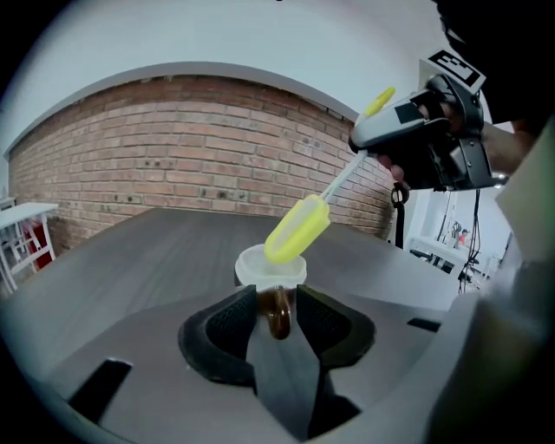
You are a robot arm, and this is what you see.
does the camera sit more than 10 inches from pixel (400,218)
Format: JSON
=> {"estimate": true}
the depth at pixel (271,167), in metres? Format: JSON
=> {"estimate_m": 0.625}
